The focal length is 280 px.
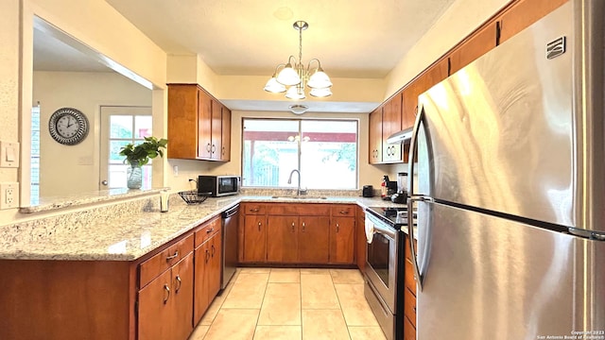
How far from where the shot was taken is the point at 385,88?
357cm

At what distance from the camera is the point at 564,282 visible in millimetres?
610

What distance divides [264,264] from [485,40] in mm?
3201

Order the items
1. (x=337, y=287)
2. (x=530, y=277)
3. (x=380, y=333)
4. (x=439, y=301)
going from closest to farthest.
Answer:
1. (x=530, y=277)
2. (x=439, y=301)
3. (x=380, y=333)
4. (x=337, y=287)

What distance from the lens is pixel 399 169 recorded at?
3.79m

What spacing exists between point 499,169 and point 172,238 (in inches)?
63.8

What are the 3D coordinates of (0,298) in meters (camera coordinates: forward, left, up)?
(1.28, 1.37, -0.59)

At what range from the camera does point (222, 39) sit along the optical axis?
8.52 feet

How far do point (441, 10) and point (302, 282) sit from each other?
112 inches

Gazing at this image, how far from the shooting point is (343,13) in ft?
7.02

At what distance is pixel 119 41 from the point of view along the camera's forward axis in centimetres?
221

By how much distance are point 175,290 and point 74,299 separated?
1.78ft

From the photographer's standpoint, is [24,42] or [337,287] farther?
[337,287]

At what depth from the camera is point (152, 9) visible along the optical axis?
7.02 feet

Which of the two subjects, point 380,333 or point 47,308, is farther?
point 380,333

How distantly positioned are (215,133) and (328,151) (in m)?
1.74

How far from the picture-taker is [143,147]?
2426 millimetres

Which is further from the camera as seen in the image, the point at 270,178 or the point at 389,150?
the point at 270,178

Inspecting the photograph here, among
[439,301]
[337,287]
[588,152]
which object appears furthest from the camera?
[337,287]

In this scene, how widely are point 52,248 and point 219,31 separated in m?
1.99

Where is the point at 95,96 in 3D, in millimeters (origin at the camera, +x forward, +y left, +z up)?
(3666, 2701, 954)

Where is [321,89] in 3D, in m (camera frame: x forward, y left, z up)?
(2.31, -0.16, 0.66)

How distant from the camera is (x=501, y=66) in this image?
2.65ft
